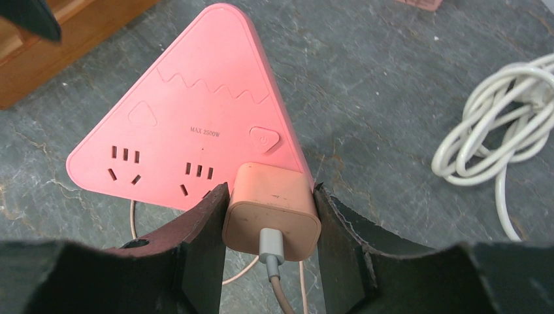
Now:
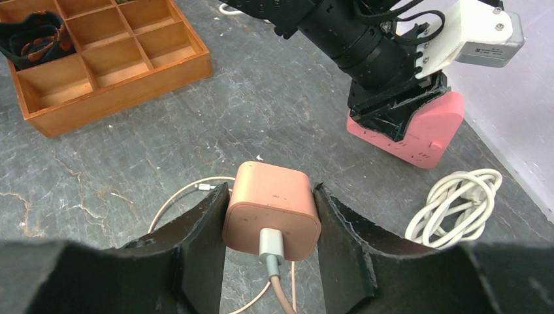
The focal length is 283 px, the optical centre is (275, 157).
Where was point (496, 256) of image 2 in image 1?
on the gripper
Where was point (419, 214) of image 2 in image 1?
[453, 133]
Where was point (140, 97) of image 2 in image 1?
[88, 41]
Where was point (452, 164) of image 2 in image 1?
[502, 56]
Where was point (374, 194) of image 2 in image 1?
[390, 115]
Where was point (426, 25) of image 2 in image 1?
out of view
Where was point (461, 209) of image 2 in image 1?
[513, 117]
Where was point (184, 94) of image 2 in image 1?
[140, 26]
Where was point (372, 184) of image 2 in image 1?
[388, 102]
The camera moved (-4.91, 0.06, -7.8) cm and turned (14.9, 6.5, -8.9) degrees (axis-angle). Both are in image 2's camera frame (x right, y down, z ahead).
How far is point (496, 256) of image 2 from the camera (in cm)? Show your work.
Same point in image 1: it moves with the camera, so can't triangulate
Depth ~ 3.3 cm
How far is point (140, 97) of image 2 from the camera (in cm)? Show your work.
Same point in image 1: (88, 41)
Lens distortion: small
With the camera's turn undone = (88, 41) rotated by (-14.9, -6.5, 8.9) degrees = (72, 85)
Parallax in x = 72 - 140 = -68 px
Pixels from centre = 72 - 275 = -203 px
Depth = (focal length * move right - pixels from centre * move ahead) / parallax = (283 * (-4.91) - (-203) * (-7.8)) / (-68) = (-1389.53 - 1583.4) / (-68) = -2972.93 / (-68) = 43.7 cm
